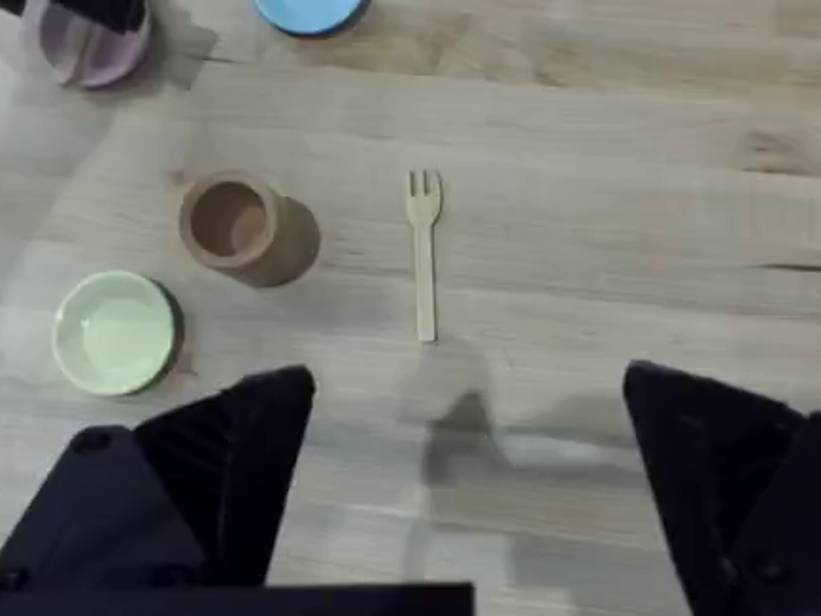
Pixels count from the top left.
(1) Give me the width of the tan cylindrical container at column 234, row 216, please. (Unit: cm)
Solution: approximately 5.4 centimetres
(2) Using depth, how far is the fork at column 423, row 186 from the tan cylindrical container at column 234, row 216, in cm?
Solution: approximately 11.9 centimetres
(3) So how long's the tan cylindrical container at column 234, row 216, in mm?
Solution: approximately 80 millimetres
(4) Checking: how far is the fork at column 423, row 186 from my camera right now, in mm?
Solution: approximately 441 millimetres
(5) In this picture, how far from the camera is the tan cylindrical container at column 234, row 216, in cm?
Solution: approximately 42.7 centimetres
